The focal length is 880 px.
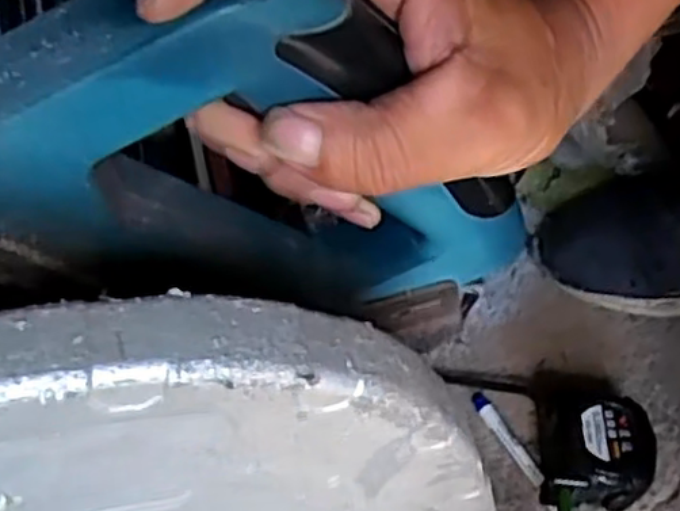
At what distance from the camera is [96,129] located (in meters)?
0.242

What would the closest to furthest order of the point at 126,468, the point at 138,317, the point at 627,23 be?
the point at 138,317 < the point at 126,468 < the point at 627,23

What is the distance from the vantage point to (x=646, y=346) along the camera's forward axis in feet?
2.002

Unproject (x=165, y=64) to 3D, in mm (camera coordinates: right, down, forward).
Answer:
(-44, -49, 229)

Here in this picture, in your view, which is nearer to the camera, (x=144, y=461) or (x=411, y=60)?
(x=144, y=461)

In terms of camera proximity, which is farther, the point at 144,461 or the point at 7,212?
the point at 7,212

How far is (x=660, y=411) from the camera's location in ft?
1.874

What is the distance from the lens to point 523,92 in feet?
0.824

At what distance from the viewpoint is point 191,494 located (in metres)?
0.241

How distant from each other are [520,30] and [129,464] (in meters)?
0.160

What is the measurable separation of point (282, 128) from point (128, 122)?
4.1 cm

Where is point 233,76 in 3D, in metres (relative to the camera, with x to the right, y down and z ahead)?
(-0.028, -0.048, 0.237)

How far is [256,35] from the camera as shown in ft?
0.749

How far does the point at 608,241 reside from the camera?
0.608 metres

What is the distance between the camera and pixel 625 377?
0.590m

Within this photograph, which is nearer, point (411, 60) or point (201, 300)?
point (201, 300)

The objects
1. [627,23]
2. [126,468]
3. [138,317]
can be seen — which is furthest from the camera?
[627,23]

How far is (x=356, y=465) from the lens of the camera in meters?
0.252

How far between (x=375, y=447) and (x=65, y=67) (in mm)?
131

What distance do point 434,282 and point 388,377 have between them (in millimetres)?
114

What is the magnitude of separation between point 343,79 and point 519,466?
1.207ft

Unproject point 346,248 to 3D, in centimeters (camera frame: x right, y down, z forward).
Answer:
(0.3, -0.3, 33.7)

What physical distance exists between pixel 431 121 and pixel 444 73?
1.5 centimetres
